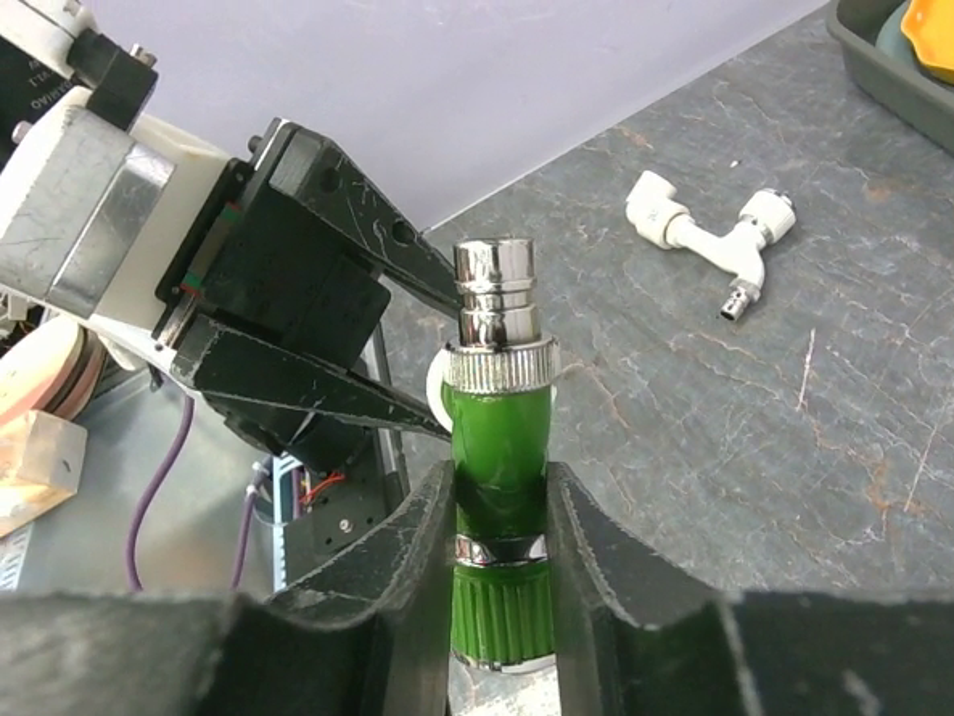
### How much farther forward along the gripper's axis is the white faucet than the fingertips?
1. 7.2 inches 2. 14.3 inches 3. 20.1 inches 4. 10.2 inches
2.

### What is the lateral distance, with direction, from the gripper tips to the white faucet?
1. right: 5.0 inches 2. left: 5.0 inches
1.

